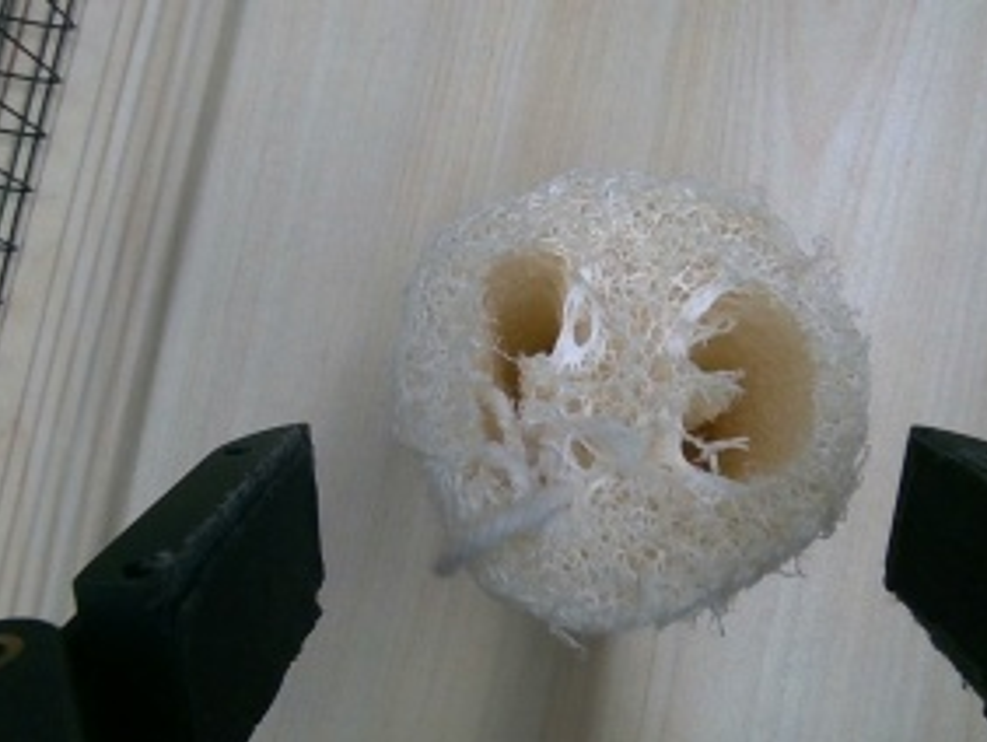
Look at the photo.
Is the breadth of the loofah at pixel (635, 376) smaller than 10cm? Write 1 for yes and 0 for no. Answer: 1
